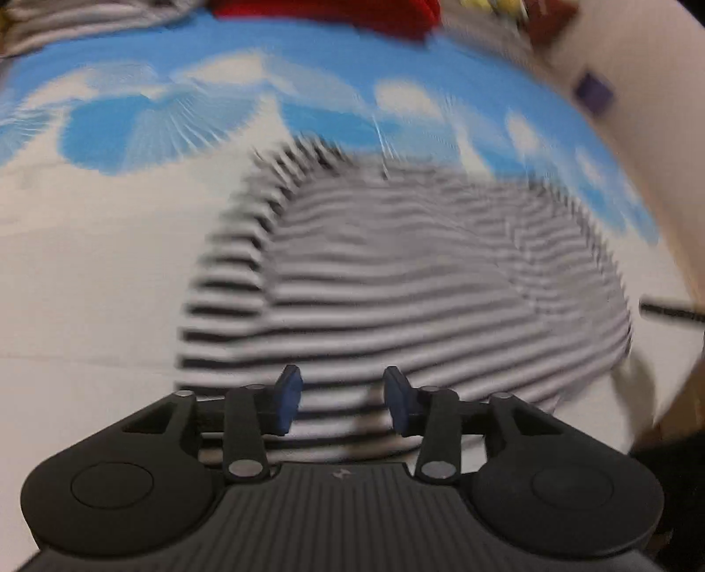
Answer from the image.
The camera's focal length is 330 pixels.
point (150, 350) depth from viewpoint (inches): 7.4
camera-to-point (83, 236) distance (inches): 8.1
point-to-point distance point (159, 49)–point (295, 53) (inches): 9.3
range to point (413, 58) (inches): 22.8
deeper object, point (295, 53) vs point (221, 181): point (295, 53)
